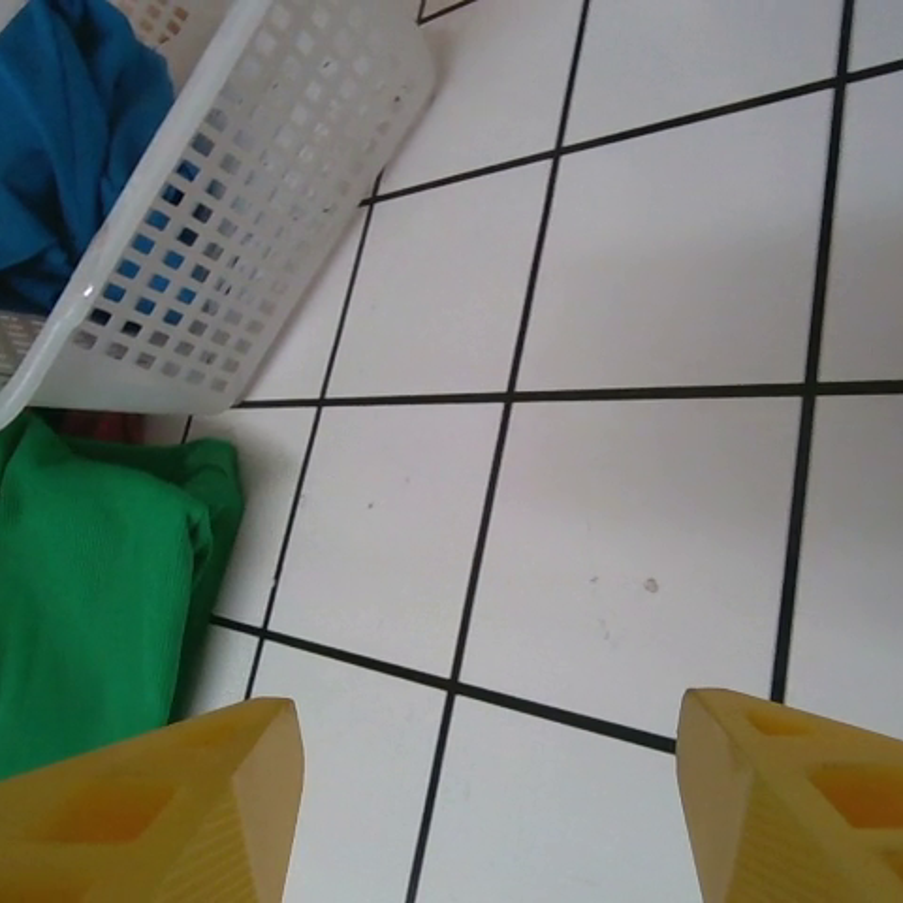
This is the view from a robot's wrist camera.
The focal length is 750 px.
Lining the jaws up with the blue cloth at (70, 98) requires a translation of 207 mm left and 70 mm up.
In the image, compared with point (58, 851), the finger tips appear higher.
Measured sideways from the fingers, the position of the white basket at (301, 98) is 66 mm left.
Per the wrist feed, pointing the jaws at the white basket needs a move up.
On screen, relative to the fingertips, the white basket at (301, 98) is higher.
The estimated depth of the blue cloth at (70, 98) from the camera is 375 mm.
